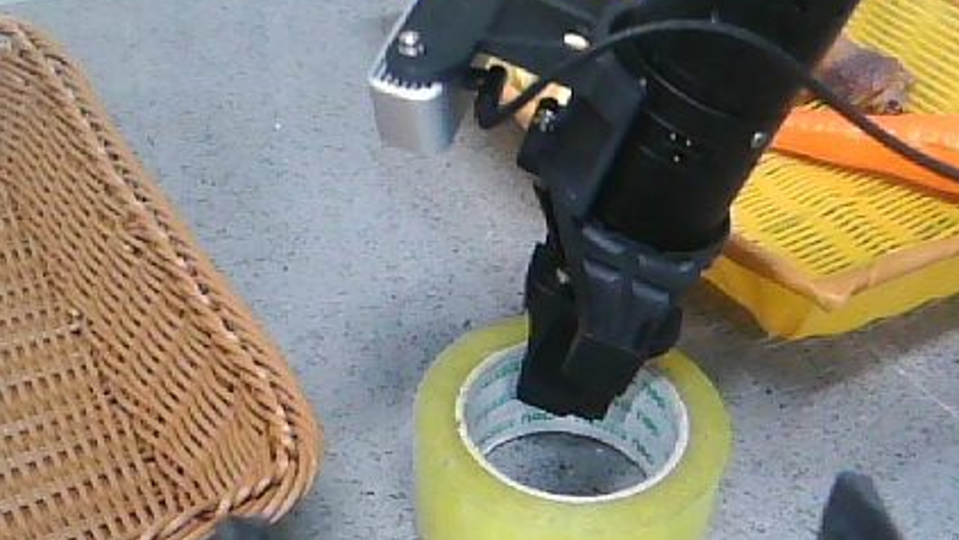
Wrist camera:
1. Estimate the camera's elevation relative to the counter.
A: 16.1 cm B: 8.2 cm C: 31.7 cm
C
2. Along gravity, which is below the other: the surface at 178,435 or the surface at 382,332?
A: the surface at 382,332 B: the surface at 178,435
A
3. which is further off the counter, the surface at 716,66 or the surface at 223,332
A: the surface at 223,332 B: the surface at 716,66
B
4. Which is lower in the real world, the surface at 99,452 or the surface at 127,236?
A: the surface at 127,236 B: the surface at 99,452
B
